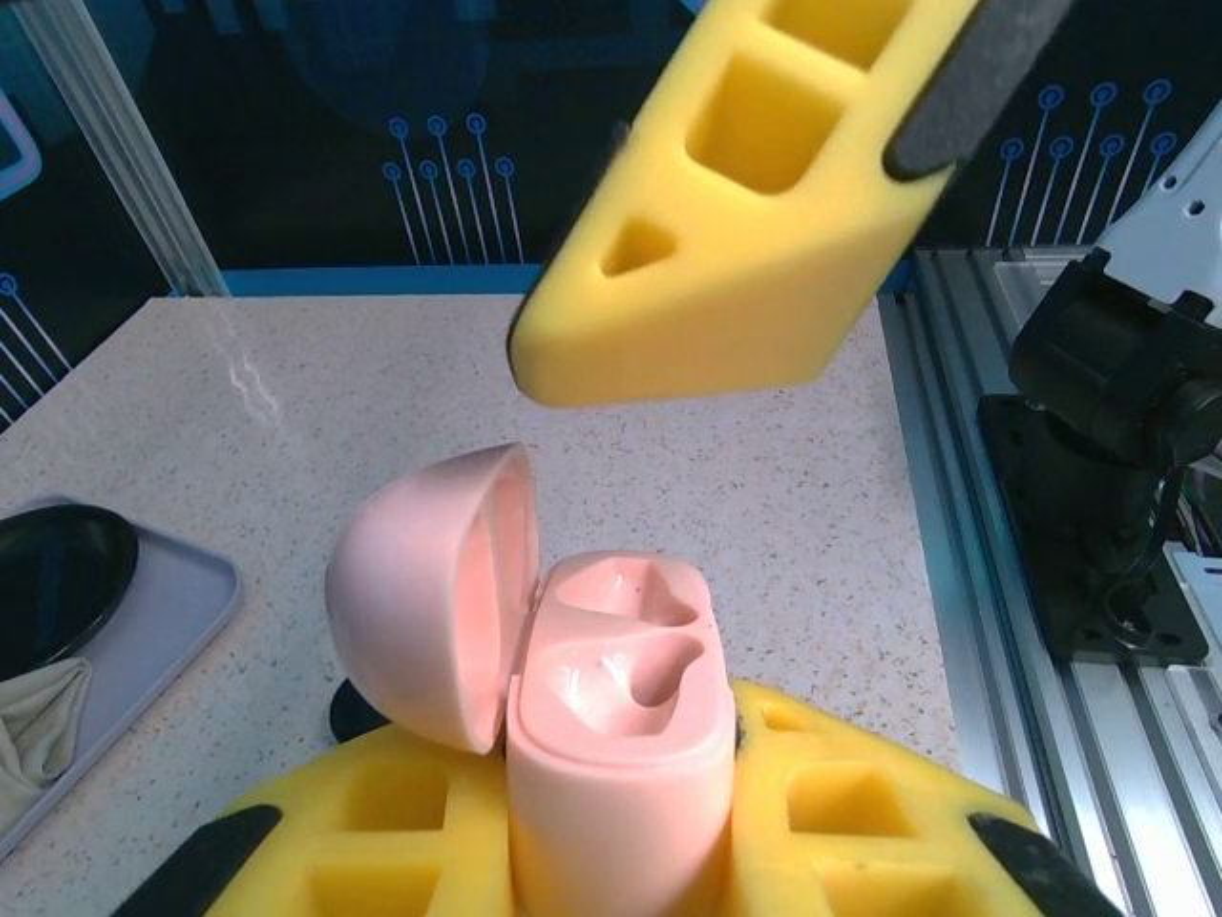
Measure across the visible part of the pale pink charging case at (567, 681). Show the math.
True size ≈ 4.4 cm
Edges: (411, 476), (718, 881)
Size in pixels = √((718 - 411)² + (881 - 476)²) = 508 px
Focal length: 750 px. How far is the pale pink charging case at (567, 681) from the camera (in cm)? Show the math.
Depth = focal length × true size / size in pixels = 750 × 4.4 / 508 = 6.5 cm
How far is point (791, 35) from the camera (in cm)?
6.8
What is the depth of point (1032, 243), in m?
0.639
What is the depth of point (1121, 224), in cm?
32.9
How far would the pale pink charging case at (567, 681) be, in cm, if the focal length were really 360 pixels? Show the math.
Depth = focal length × true size / size in pixels = 360 × 4.4 / 508 = 3.1 cm
